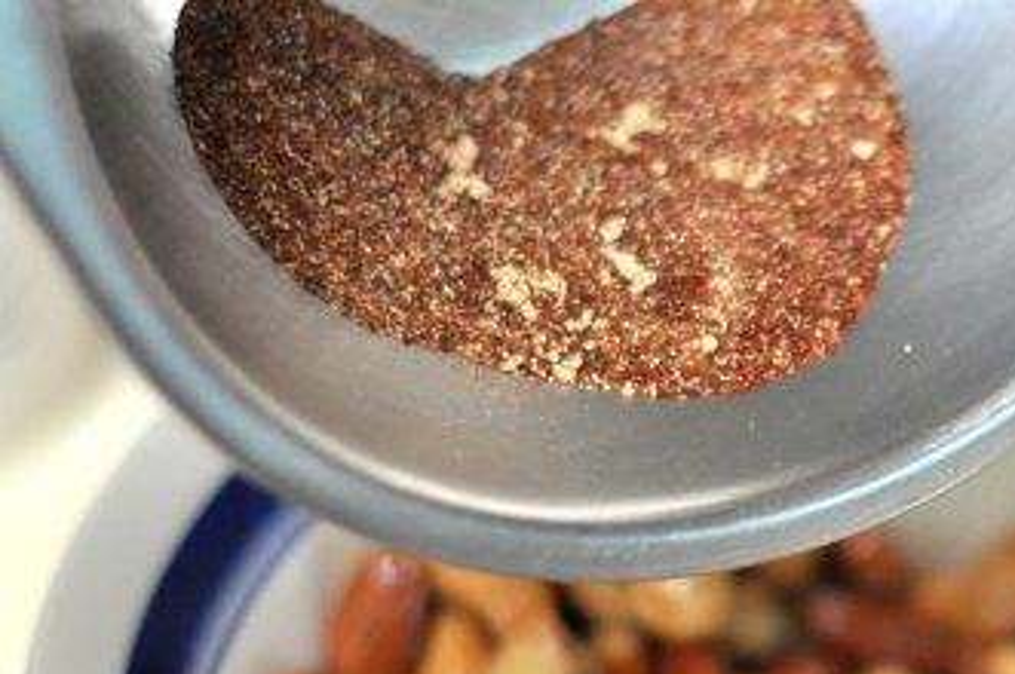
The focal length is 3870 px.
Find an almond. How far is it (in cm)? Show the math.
Location: (884, 635)
Endpoints: (808, 605), (967, 666)
Apparent size = √((967 − 808)² + (666 − 605)²) = 170 px
Physical size ≈ 2.3 cm
Depth = focal length × physical size ÷ apparent size = 3870 × 2.3 ÷ 170 = 52.4 cm
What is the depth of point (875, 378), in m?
0.450
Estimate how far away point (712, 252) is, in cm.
44.8
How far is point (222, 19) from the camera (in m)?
0.437
